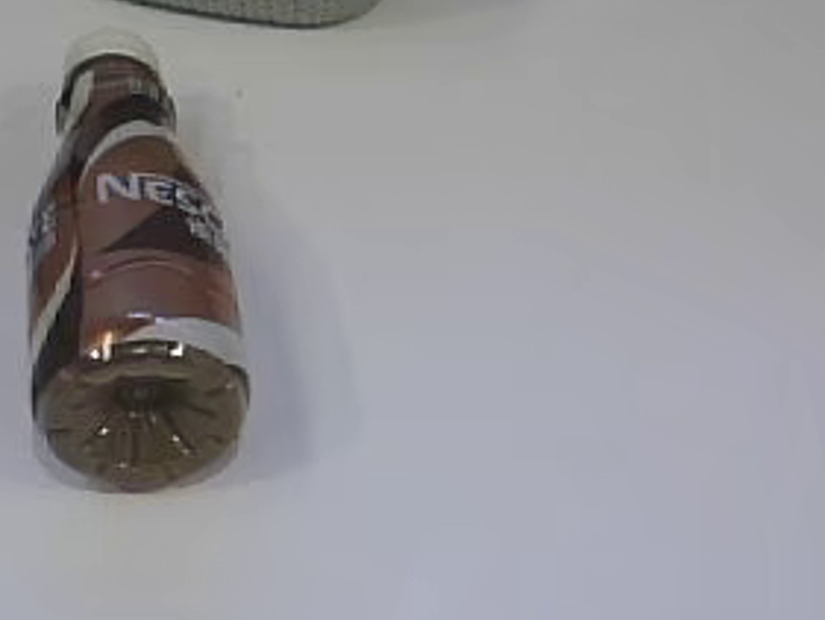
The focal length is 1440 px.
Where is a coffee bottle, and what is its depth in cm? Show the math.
Pixel: (136, 342)
Edge pixels: (31, 267), (224, 255)
Apparent size = sqrt((224 - 31)^2 + (267 - 255)^2) = 193 px
True size: about 5.2 cm
Distance = focal length * true size / apparent size = 1440 * 5.2 / 193 = 38.8 cm
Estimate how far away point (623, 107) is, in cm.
52.3
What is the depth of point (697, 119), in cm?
52.1
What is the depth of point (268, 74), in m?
0.523
